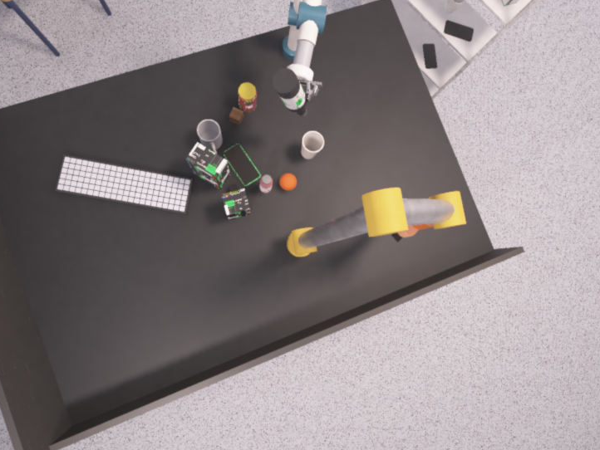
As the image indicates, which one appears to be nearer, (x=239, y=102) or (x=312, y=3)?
(x=312, y=3)

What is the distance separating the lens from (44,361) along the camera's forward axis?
112.8cm

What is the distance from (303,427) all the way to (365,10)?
2058mm

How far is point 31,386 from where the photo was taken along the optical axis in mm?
1033

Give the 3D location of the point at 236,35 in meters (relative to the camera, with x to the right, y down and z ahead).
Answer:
(-0.386, -1.151, 2.246)

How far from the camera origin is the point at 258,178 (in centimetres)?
130.9

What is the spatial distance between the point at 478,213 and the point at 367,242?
45.1 centimetres

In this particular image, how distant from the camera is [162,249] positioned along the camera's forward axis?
1.242m

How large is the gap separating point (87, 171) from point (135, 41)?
4.321ft

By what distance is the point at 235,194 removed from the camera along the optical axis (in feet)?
3.845

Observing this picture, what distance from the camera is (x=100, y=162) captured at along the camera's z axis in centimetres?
123.7

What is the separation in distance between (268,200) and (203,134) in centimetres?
32.6

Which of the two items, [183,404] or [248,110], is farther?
[183,404]

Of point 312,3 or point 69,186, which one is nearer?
point 312,3

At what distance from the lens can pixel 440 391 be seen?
2.139 metres

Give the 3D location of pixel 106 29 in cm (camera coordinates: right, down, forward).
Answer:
(-112.5, -113.9, 214.8)

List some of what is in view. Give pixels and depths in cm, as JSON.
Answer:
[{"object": "jar", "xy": [247, 97], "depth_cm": 123.1}, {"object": "phone", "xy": [241, 164], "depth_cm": 130.4}, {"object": "keyboard", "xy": [124, 184], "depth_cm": 123.5}, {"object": "mug", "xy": [209, 134], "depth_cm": 130.7}]

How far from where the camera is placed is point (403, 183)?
1.383m
